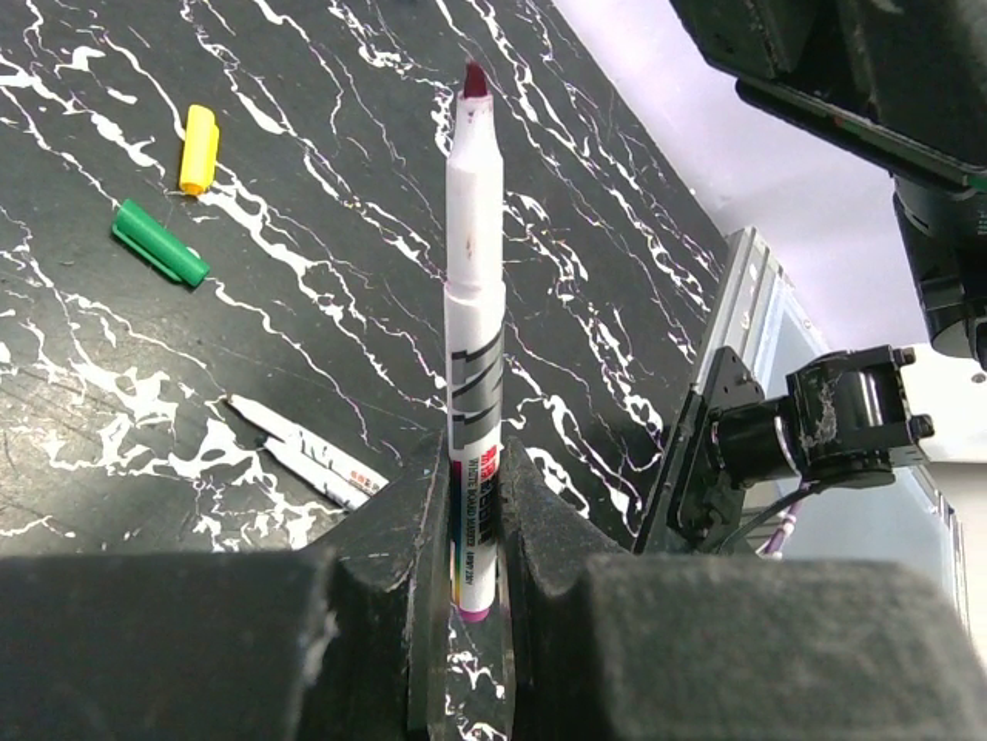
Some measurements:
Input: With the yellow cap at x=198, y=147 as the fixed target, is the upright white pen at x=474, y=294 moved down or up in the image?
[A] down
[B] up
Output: [B] up
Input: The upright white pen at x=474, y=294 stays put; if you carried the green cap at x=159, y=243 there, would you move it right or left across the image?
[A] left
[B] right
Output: [B] right
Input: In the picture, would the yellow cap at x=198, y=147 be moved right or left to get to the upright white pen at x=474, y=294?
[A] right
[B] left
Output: [A] right
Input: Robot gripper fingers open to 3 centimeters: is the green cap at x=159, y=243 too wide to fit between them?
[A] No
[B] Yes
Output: [A] No
